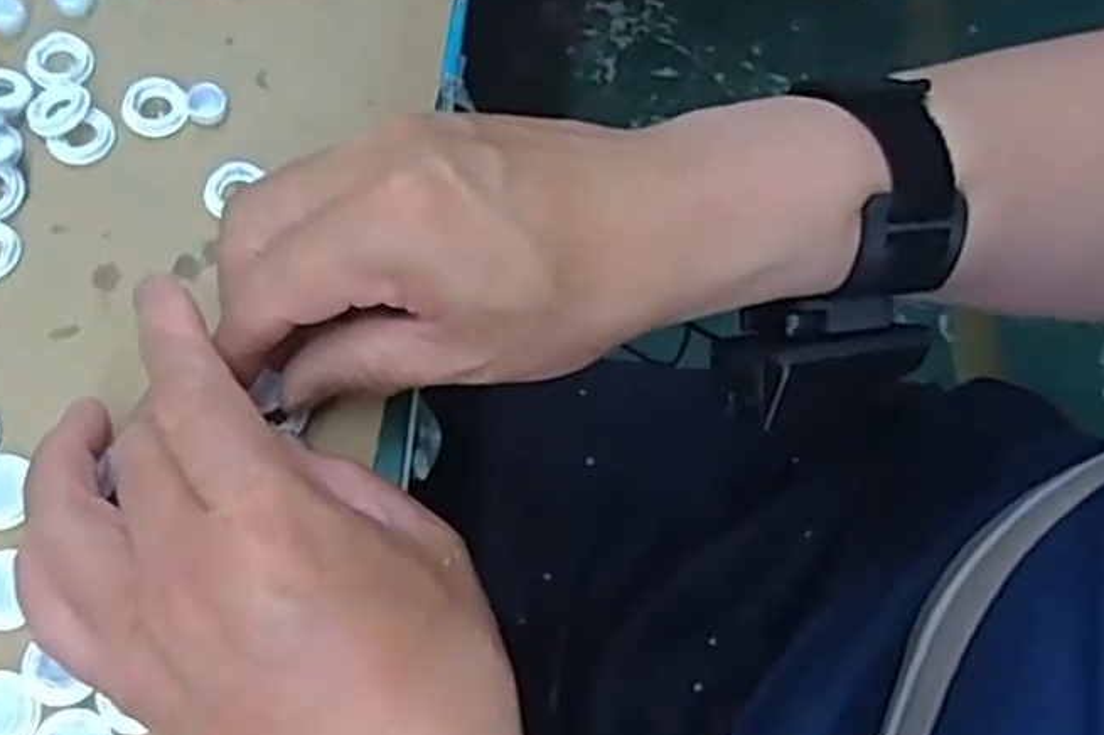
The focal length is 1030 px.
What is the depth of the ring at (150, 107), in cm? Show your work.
Opposite edges: (120, 107), (188, 107)
Real size ≈ 2.4 cm
Size in pixels = 188 - 120 = 68 px
Distance from the camera = focal length · real size / size in pixels = 1030 · 2.4 / 68 = 36.4 cm
